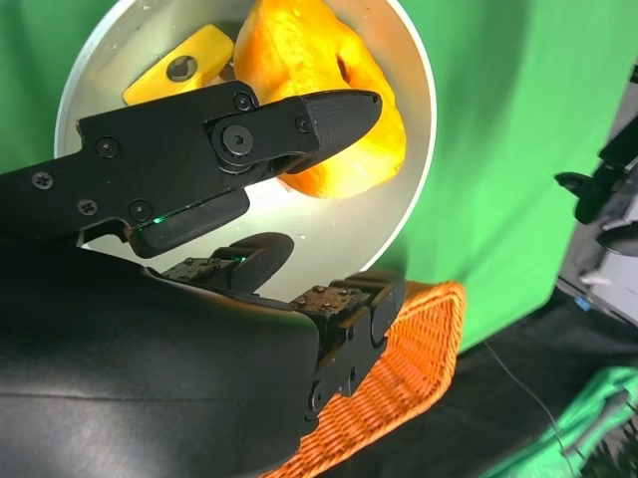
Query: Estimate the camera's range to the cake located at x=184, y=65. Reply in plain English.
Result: Depth: 199 millimetres.
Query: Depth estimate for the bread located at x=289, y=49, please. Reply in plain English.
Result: I'd estimate 161 millimetres.
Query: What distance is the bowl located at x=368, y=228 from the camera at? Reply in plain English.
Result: I'd estimate 267 millimetres.
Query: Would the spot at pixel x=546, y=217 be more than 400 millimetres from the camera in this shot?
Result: yes
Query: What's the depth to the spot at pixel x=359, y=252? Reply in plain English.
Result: Approximately 265 millimetres.
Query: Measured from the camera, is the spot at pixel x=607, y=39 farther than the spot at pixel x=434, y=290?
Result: yes
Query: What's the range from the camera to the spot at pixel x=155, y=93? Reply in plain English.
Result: The depth is 200 millimetres.
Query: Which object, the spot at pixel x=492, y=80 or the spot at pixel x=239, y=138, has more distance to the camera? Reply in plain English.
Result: That's the spot at pixel x=492, y=80.
